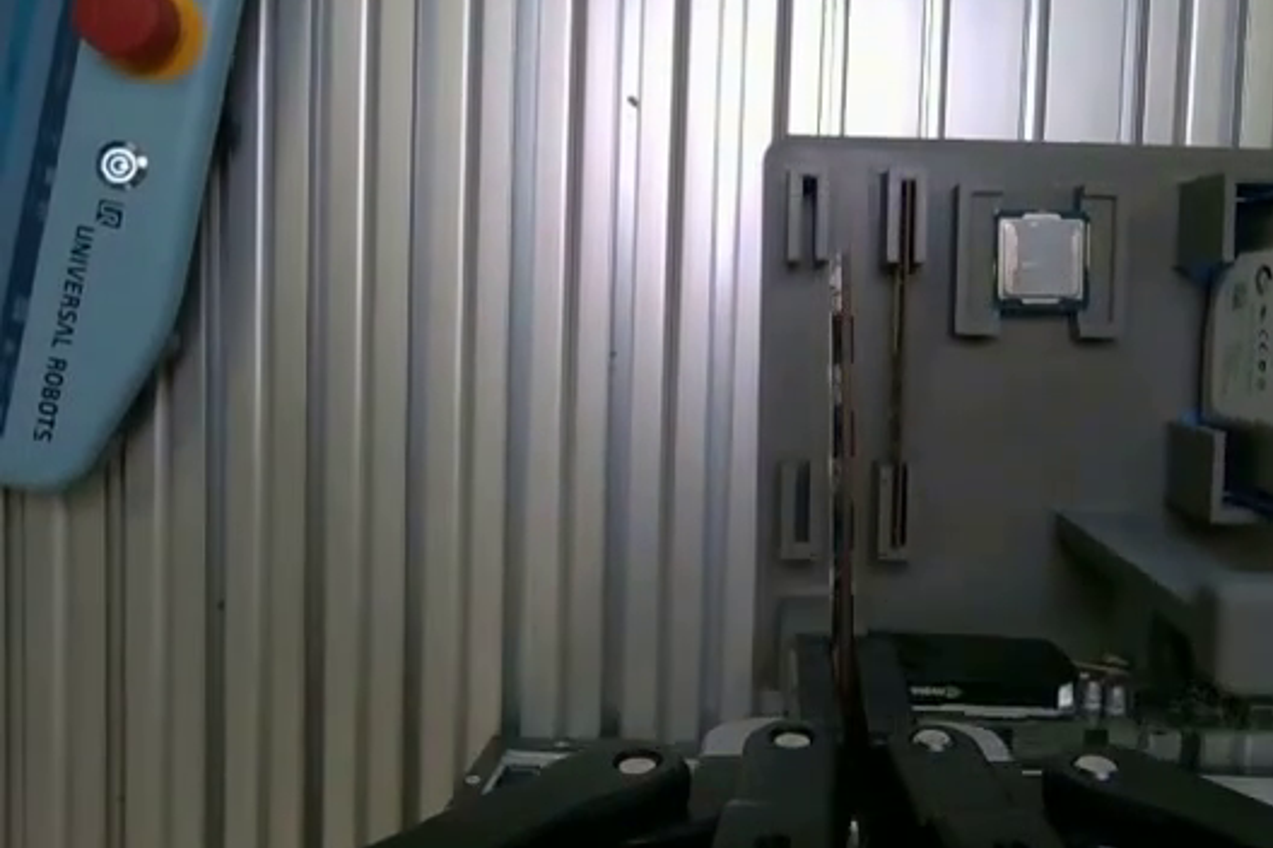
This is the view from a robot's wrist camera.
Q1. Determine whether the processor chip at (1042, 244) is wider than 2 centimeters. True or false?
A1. True.

